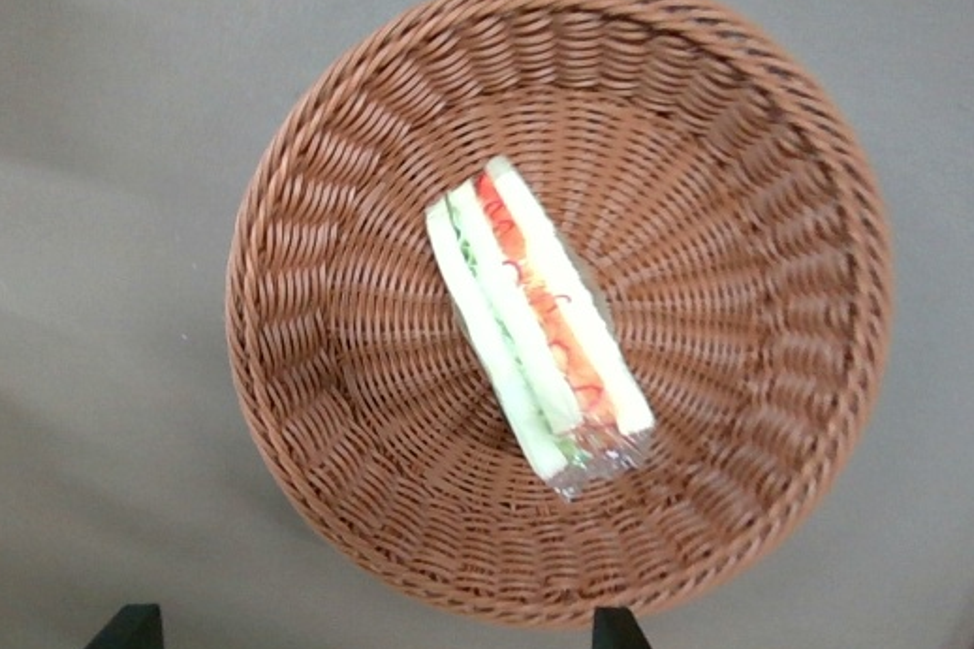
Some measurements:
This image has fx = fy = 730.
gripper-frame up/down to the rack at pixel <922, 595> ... Not in the image
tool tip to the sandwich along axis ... 12.7cm
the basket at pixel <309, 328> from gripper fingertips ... 22.7cm
